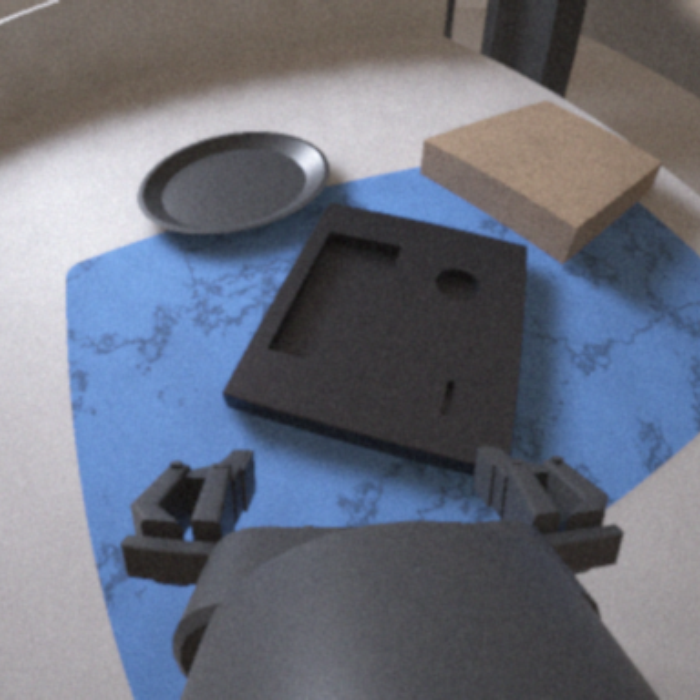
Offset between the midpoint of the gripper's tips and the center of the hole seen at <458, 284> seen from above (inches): 6 inches
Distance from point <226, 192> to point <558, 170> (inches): 11 inches
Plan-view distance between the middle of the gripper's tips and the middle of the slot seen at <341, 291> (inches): 5 inches
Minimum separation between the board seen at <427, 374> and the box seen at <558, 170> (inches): 1 inch
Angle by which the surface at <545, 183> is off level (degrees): 0 deg
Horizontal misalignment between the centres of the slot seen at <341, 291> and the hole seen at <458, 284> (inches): 3 inches
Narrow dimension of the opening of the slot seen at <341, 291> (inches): 2 inches
